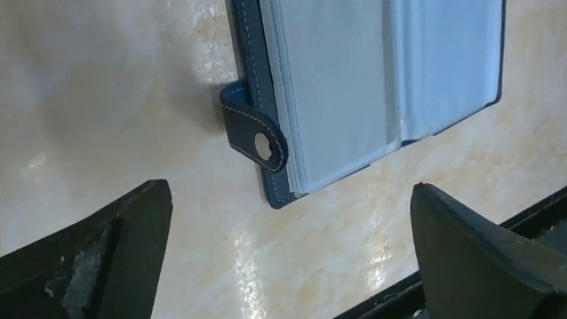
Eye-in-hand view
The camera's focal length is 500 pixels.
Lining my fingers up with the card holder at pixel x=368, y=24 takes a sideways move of 0.035 meters right.
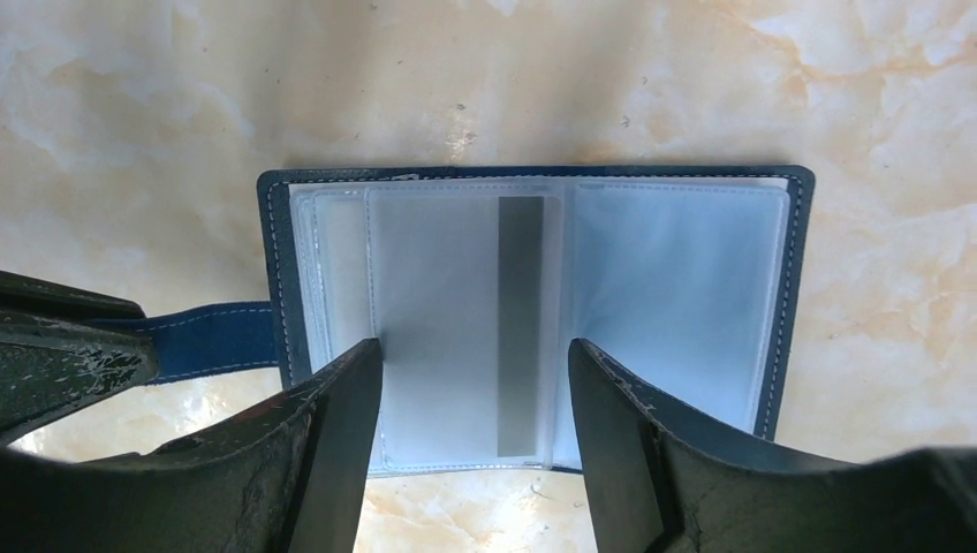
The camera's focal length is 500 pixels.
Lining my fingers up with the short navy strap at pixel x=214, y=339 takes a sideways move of 0.075 meters left.
